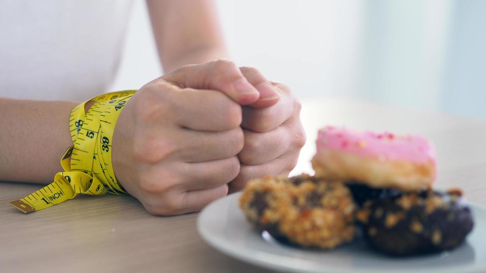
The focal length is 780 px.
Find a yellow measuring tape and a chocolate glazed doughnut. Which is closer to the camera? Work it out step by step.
Yellow measuring tape: pixel (84, 155), depth ≈ 57.2 cm
Chocolate glazed doughnut: pixel (416, 223), depth ≈ 39.6 cm
Comparison: 39.6 < 57.2
Answer: chocolate glazed doughnut
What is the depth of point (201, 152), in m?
0.508
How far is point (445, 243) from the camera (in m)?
0.399
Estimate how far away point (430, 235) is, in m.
0.395
